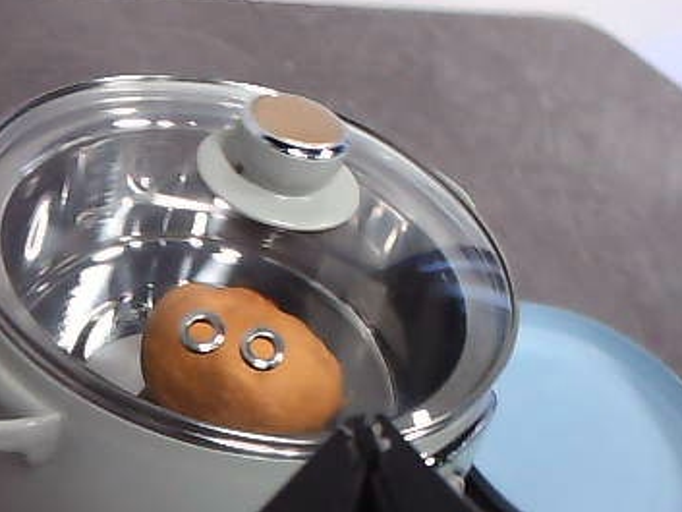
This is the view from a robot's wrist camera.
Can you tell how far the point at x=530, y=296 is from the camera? 65.7 cm.
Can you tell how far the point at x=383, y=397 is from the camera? 46.6 cm.
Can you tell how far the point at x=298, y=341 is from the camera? 37.6 cm.
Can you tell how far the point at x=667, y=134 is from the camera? 98.5 cm.
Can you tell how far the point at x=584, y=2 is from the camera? 122.6 cm.
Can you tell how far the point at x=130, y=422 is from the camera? 29.1 cm.
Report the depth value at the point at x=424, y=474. 11.0 cm.
